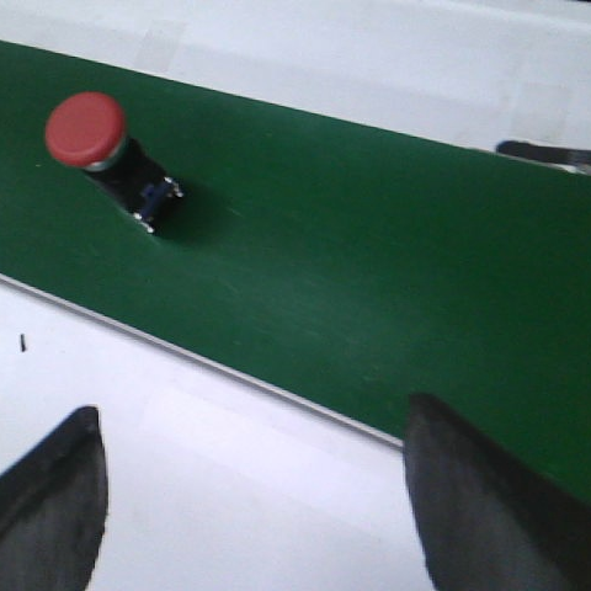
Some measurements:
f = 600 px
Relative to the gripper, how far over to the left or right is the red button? left by 6.9 centimeters
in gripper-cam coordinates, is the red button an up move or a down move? up
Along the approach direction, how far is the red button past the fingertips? 16.1 centimeters
